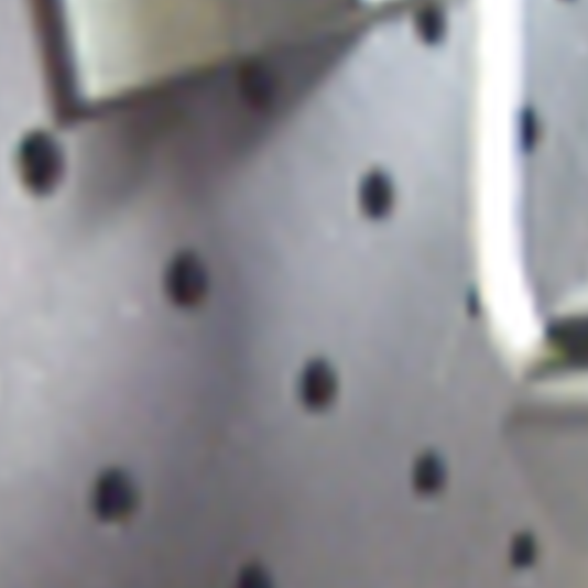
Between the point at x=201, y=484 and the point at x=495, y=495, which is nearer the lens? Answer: point at x=201, y=484
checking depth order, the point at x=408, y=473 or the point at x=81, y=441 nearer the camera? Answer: point at x=81, y=441
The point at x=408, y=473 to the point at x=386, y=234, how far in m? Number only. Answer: 0.029
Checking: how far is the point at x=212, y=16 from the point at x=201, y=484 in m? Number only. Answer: 0.049
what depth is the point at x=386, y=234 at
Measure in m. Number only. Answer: 0.179
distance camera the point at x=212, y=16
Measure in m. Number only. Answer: 0.157
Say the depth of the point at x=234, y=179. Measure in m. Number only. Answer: 0.164
